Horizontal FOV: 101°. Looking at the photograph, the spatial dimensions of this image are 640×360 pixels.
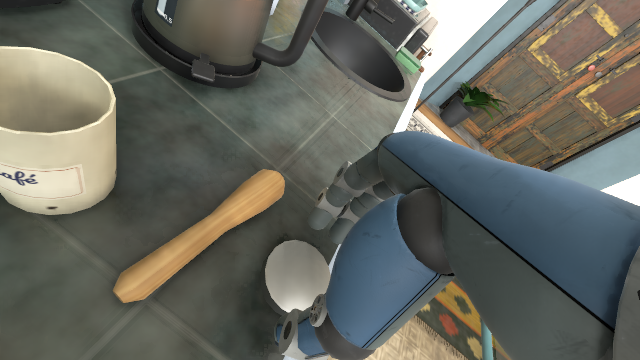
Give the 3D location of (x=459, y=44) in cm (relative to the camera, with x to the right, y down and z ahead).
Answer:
(111.7, -108.5, 211.0)

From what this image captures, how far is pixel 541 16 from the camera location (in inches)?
80.11

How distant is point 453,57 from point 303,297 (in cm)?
250.3

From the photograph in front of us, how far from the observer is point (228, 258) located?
0.845 feet

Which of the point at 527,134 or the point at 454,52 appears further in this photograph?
the point at 527,134

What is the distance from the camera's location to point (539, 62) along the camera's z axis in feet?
7.188

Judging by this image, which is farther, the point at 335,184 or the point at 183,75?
the point at 183,75

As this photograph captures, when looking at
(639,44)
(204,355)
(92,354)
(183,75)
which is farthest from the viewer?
(639,44)

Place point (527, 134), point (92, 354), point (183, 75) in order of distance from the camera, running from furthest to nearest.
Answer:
1. point (527, 134)
2. point (183, 75)
3. point (92, 354)

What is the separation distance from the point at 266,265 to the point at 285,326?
7.6 centimetres

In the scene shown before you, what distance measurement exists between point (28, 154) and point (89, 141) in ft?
0.093

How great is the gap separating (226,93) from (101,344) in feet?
1.025

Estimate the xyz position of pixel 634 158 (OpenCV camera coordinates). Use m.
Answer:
(2.549, -0.174, 2.135)

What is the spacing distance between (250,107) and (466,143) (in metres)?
2.601

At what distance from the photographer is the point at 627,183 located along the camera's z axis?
85.11 inches

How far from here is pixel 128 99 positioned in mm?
294

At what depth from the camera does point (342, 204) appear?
0.899ft

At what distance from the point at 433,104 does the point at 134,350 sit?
289.0 cm

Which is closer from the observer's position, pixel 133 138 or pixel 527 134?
pixel 133 138

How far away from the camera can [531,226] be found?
2.83 inches

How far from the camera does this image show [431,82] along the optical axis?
2375 mm

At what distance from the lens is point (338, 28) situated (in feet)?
2.863

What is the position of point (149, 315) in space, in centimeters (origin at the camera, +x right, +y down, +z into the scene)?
(-13.1, 10.5, 20.3)
